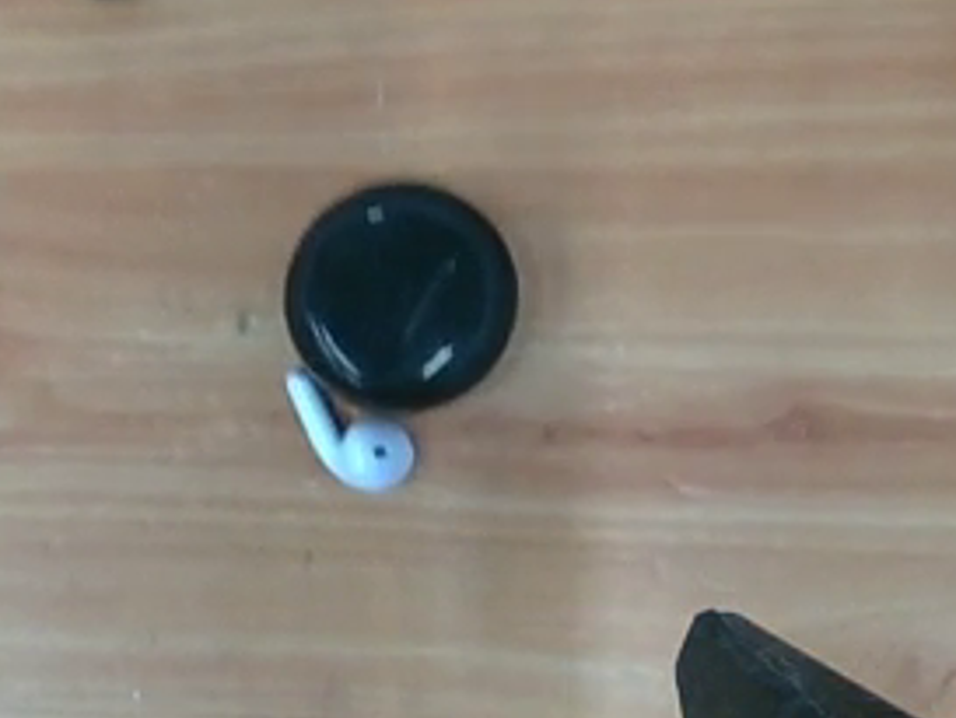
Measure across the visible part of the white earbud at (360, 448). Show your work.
Actual span ≈ 2.8 cm
Opposite edges: (296, 410), (408, 477)
Apparent span = √((408 - 296)² + (477 - 410)²) = 131 px
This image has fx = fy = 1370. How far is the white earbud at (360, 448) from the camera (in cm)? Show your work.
Depth = focal length · actual span / apparent span = 1370 · 2.8 / 131 = 29.3 cm
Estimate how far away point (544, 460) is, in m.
0.298
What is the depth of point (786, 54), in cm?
29.9
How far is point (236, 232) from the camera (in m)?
0.303
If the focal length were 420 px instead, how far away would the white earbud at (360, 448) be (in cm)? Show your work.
Depth = focal length · actual span / apparent span = 420 · 2.8 / 131 = 9.0 cm
